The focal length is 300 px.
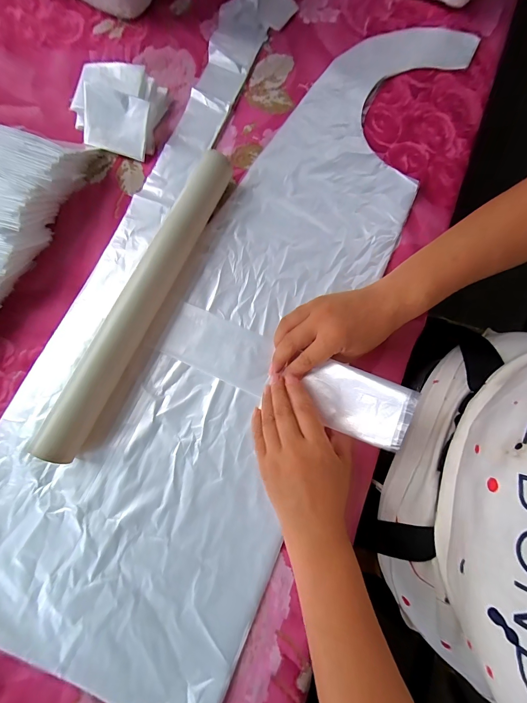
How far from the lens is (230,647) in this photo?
0.864 feet

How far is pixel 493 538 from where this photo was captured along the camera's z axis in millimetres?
181

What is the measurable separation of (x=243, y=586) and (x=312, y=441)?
15.5cm

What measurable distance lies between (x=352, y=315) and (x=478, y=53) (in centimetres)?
45.1

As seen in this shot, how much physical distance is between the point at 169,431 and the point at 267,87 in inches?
17.67

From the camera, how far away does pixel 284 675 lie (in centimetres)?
26.2

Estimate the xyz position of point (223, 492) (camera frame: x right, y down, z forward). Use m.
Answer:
(-0.039, 0.137, 0.291)

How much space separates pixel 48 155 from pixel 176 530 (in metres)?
0.412

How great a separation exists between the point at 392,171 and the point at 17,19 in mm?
562

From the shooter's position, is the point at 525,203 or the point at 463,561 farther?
the point at 525,203

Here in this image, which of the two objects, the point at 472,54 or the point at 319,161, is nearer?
the point at 319,161

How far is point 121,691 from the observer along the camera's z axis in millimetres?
257

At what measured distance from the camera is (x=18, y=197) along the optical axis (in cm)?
31.1

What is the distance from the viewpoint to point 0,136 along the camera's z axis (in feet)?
1.052

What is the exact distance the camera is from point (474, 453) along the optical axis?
0.711ft

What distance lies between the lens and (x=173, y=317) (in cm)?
32.7

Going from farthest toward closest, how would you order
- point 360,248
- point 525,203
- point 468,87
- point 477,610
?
point 468,87 → point 360,248 → point 525,203 → point 477,610

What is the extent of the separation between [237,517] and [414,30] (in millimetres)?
647

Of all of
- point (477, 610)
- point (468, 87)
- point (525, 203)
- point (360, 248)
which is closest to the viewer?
point (477, 610)

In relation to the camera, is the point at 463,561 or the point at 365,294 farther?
the point at 365,294

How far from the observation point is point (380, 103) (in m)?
0.384

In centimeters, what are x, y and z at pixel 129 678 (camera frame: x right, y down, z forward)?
(-11.8, 28.6, 26.0)

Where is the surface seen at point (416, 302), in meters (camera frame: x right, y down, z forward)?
(0.141, -0.045, 0.275)
